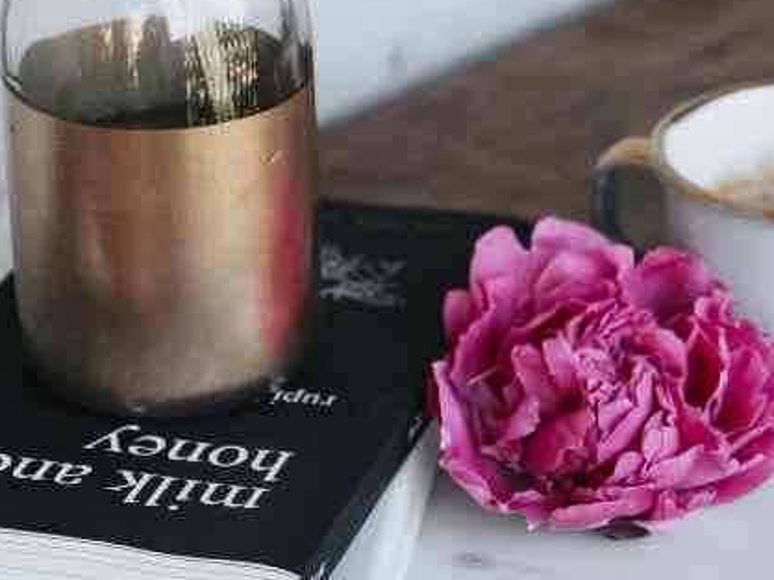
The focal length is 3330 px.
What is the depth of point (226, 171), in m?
0.842
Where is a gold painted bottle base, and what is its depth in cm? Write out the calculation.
Location: (163, 256)
Edges: (15, 265), (313, 247)
Apparent size = √((313 - 15)² + (265 - 247)²) = 299 px
True size ≈ 7.6 cm
Distance = focal length × true size / apparent size = 3330 × 7.6 / 299 = 84.6 cm
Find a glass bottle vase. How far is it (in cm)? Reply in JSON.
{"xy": [160, 106], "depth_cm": 84.3}
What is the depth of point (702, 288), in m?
0.872
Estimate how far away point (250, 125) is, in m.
0.843
